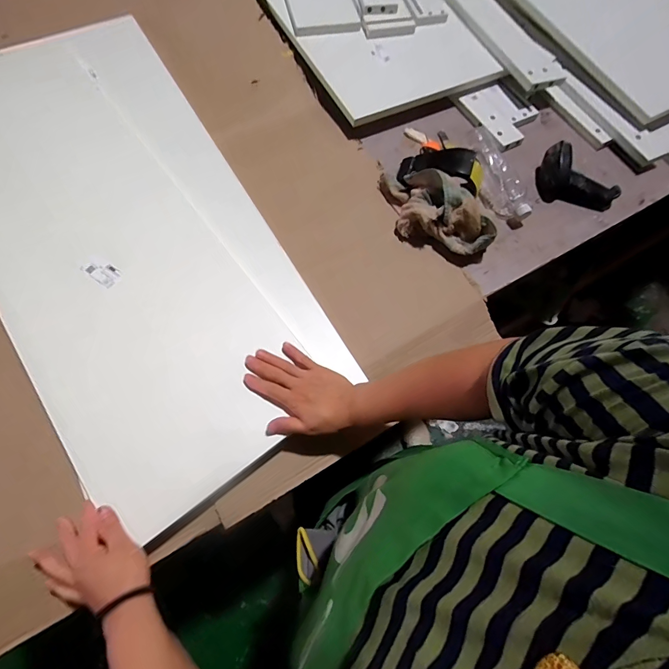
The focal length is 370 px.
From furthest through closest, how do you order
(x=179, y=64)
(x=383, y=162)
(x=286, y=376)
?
1. (x=179, y=64)
2. (x=383, y=162)
3. (x=286, y=376)

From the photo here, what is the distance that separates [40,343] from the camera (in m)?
0.565

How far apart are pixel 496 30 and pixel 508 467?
45.27 inches

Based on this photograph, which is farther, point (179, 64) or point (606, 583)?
point (179, 64)

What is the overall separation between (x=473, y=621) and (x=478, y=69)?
1.037 metres

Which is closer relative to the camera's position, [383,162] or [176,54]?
[383,162]

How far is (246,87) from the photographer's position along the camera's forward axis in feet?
2.744

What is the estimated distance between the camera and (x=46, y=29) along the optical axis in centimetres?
88.3

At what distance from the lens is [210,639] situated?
3.534 feet

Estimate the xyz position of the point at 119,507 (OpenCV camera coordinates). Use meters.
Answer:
(-0.342, 0.275, 0.591)

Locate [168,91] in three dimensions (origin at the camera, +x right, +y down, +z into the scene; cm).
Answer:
(-34.9, -51.1, 78.1)

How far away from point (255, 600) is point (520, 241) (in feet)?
4.077

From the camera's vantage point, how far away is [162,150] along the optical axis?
693 mm

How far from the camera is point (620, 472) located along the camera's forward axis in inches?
6.87

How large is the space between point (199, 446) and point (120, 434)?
131 millimetres

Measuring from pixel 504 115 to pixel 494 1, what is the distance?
372 mm

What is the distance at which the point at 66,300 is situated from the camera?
58.6 centimetres

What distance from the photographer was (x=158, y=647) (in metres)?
0.363

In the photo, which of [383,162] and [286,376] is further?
[383,162]

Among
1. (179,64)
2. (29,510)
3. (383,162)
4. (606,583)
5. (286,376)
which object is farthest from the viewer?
(179,64)

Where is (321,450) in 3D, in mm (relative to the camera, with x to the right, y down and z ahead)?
(-20, 175, 557)

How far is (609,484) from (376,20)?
1038 millimetres

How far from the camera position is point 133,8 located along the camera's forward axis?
2.974 ft
